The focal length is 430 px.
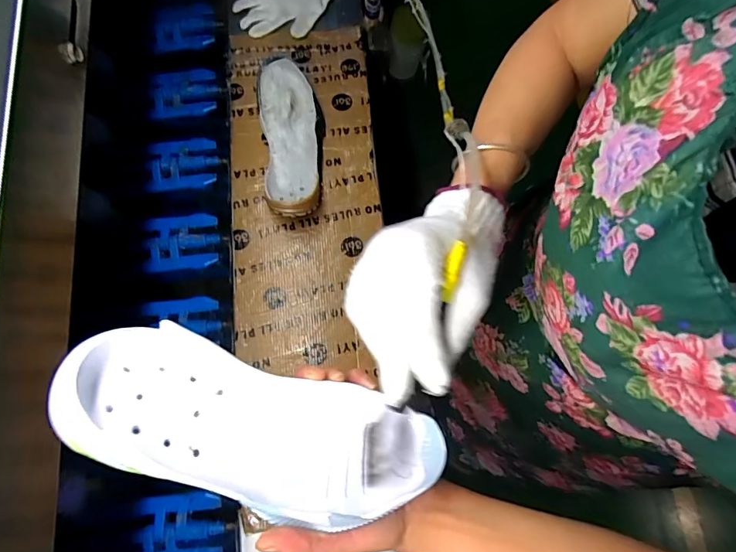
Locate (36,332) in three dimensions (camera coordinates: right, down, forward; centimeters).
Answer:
(-47.1, 8.0, 60.2)

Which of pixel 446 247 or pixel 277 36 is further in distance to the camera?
pixel 277 36

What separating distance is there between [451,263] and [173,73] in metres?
0.744

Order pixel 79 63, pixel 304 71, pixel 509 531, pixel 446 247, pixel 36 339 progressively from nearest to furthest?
pixel 446 247
pixel 509 531
pixel 79 63
pixel 36 339
pixel 304 71

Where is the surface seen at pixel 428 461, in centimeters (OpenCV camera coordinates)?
(4.3, 13.2, 31.2)

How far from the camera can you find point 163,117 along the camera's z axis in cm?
77.3

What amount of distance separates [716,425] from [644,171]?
123 mm

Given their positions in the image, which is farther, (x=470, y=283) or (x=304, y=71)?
(x=304, y=71)

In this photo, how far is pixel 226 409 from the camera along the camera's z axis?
10.76 inches

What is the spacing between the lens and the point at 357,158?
0.713 metres

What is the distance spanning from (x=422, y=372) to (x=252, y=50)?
2.317ft

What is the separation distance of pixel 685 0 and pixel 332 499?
12.46 inches

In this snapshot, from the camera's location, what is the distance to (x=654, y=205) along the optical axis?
19.7cm

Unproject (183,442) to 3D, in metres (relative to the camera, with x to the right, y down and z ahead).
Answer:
(-0.109, 0.099, 0.254)

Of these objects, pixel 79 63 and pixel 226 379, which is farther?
pixel 79 63

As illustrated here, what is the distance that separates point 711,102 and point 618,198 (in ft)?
0.164

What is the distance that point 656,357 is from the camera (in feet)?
0.680

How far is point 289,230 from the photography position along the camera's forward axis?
677mm

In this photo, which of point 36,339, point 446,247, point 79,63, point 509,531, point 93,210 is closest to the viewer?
point 446,247

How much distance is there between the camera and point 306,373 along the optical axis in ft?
1.012

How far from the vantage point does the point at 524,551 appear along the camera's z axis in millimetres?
300

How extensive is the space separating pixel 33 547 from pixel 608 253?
774 mm

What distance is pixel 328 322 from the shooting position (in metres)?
0.641
